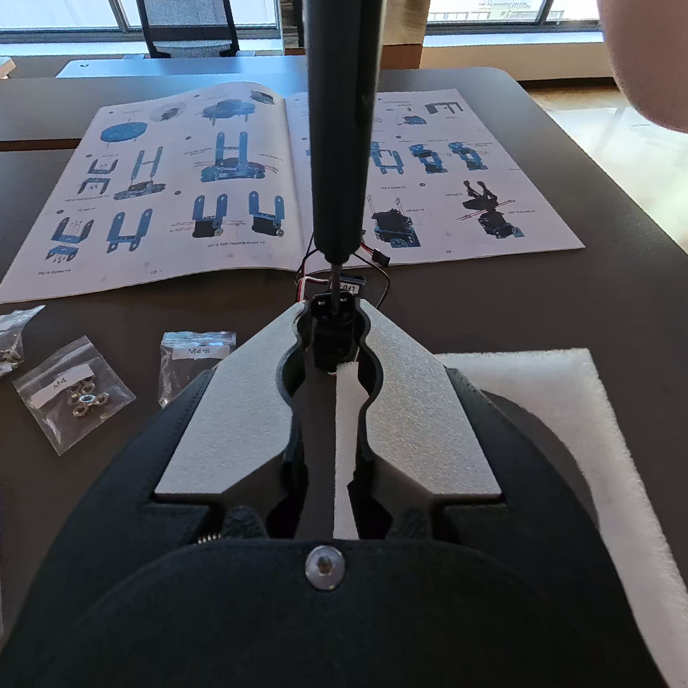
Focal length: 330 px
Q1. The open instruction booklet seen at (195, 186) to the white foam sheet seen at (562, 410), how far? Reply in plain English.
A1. Roughly 30 cm.

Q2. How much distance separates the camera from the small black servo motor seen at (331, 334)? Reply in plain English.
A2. The depth is 15 cm.

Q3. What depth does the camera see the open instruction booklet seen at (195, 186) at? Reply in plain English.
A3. Maybe 27 cm.

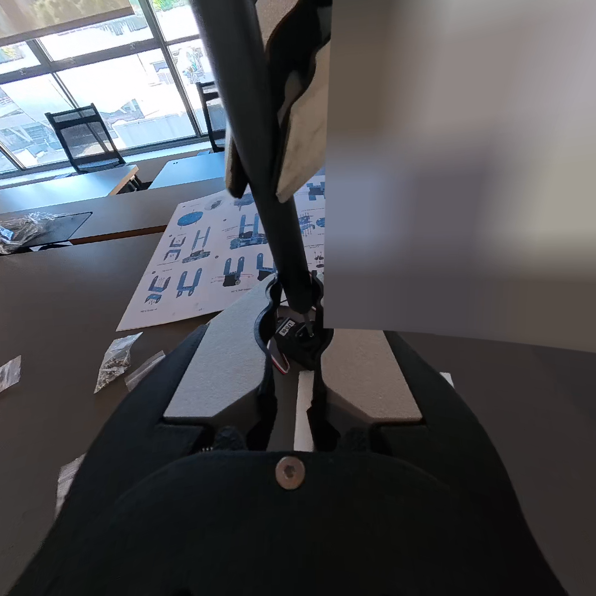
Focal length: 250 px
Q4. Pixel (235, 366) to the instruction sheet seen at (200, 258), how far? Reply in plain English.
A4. Roughly 30 cm.

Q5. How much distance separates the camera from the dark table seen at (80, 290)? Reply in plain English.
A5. The depth is 35 cm.

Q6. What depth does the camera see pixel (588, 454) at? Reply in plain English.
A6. Maybe 16 cm.

